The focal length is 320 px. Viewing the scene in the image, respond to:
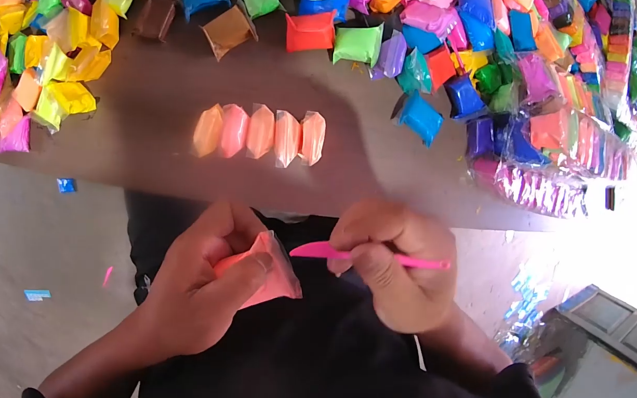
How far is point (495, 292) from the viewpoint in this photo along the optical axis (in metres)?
1.341

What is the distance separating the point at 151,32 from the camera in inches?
11.24

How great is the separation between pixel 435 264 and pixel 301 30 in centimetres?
26.4

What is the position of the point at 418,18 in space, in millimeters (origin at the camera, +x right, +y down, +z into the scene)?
(132, -210, 332)

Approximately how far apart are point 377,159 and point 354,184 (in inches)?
1.67

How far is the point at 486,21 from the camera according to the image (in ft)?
1.094

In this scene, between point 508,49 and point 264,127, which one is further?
point 508,49

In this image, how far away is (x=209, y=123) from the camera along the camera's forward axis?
0.965 ft

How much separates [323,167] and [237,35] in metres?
0.182

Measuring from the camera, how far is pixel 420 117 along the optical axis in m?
0.366

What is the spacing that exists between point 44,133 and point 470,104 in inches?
22.03

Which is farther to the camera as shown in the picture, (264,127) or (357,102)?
(357,102)

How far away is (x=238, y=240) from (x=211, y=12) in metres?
0.260

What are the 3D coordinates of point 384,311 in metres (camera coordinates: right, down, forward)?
(0.048, 0.079, 0.212)

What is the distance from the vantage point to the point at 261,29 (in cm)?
32.3

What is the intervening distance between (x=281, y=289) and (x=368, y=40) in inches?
10.47

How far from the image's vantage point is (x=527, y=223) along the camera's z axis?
1.558 feet

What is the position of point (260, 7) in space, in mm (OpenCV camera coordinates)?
(-56, -210, 302)

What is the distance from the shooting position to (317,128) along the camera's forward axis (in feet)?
1.030

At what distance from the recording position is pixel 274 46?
33.3cm
